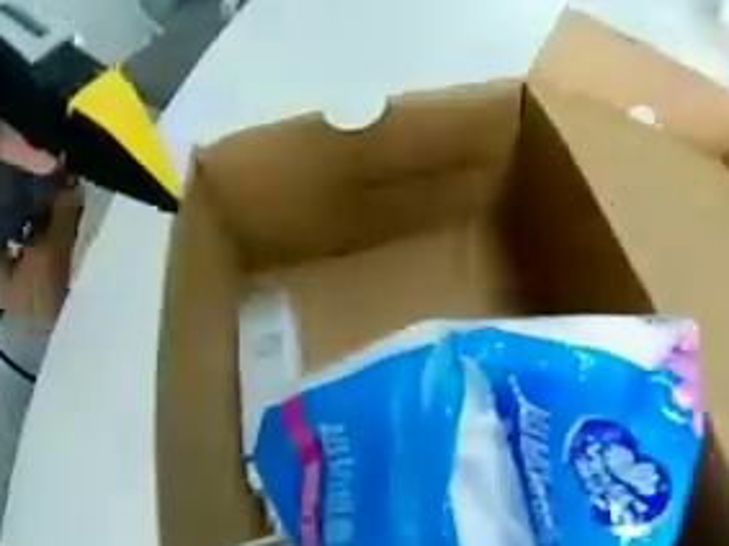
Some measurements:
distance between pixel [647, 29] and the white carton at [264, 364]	17.8 in
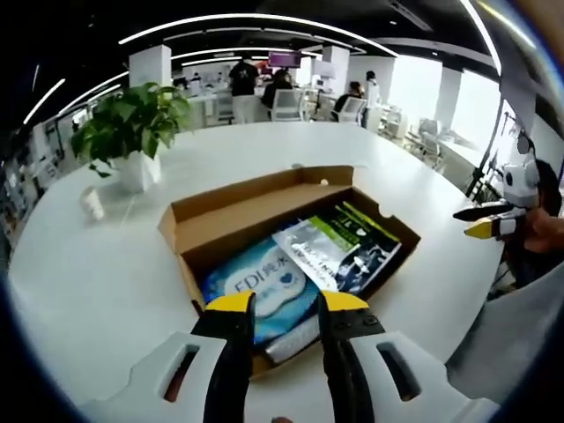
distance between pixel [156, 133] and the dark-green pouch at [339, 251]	18.1 in
